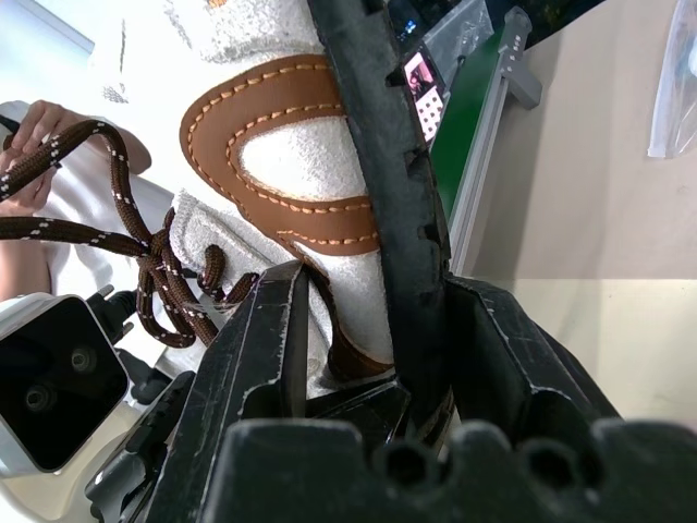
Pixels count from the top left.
Looking at this photo, is the spot at pixel x=274, y=319 or the spot at pixel x=200, y=292 farther from where the picture was taken? Tell me briefly.
I think the spot at pixel x=200, y=292.
Now find how far the spot at pixel x=339, y=361 is from the spot at pixel x=274, y=319. Tell me briefly.
Around 3.6 cm.
camera distance: the spot at pixel x=590, y=158 less than the spot at pixel x=123, y=388? (Y/N)
N
Depth of the spot at pixel x=510, y=48 from the viewer? Tell me briefly.
The depth is 53.0 cm.
Guess how far the spot at pixel x=339, y=361 is from the lens. Tell me briefly.
Looks like 10.5 cm.
Roughly how far is the spot at pixel x=200, y=292 from the spot at pixel x=197, y=180 in the actual scene? Tell me briefly.
Straight line: 5.2 cm.
Looking at this photo, what's the depth of the spot at pixel x=197, y=180? Tell me briefly.
9.9 cm or so.
What distance is there between the spot at pixel x=510, y=48 and the spot at pixel x=590, y=158? Tell me briefly.
It's about 21.5 cm.
